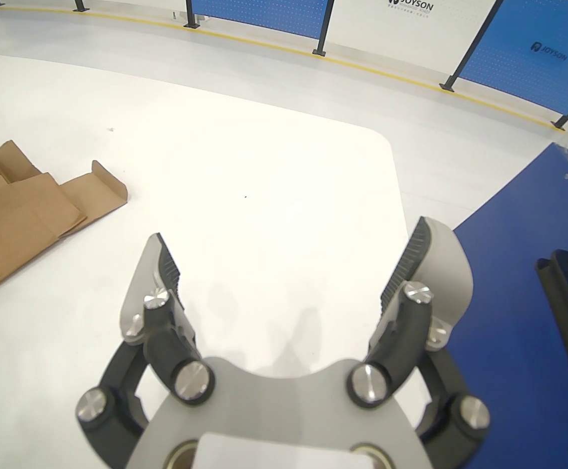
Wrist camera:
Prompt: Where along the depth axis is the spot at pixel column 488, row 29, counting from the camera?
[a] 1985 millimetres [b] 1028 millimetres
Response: [a] 1985 millimetres

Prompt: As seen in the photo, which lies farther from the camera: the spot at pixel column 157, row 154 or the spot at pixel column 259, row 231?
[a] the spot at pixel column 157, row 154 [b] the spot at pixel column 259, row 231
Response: [a] the spot at pixel column 157, row 154

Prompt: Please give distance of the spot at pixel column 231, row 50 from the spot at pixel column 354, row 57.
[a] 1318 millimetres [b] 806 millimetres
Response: [a] 1318 millimetres

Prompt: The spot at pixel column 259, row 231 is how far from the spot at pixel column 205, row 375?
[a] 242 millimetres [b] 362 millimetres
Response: [a] 242 millimetres

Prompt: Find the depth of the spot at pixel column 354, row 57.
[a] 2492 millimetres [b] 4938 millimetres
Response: [a] 2492 millimetres

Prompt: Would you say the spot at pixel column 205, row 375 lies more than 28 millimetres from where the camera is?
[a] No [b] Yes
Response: [b] Yes

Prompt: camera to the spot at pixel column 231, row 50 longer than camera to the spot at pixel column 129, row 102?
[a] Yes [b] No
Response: [a] Yes

